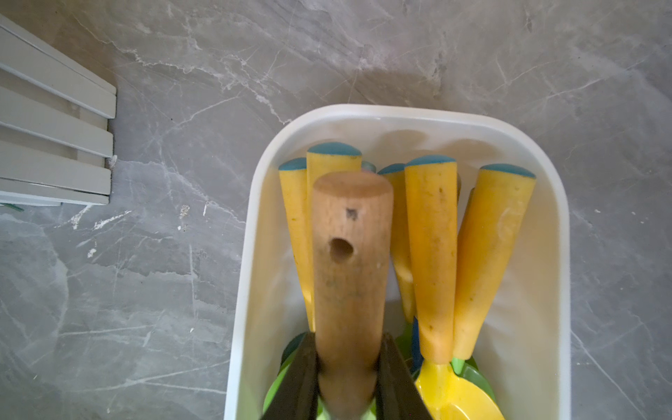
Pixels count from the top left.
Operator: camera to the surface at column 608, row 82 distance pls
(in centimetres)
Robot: 20.0 cm
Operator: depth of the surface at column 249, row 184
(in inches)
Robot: 7.5 in
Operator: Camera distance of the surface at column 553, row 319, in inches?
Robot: 4.7 in
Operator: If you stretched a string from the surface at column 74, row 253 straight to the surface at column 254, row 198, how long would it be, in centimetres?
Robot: 17.9 cm
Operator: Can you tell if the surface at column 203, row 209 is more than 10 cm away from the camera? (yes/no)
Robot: yes
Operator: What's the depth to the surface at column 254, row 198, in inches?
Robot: 4.7 in
